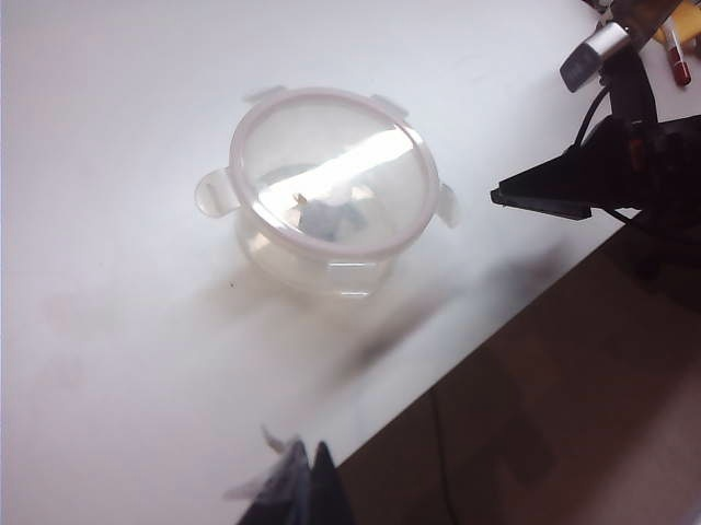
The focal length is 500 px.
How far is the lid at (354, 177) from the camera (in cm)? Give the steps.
Physical span ≈ 15.2 cm
Edges: (231, 147), (436, 198)
Apparent span = √((436 − 231)² + (198 − 147)²) = 211 px
Distance from the camera = focal length × physical span / apparent span = 500 × 15.2 / 211 = 36.0 cm
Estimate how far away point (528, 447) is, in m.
1.195
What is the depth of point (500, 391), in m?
1.249
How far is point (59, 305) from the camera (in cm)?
34.9
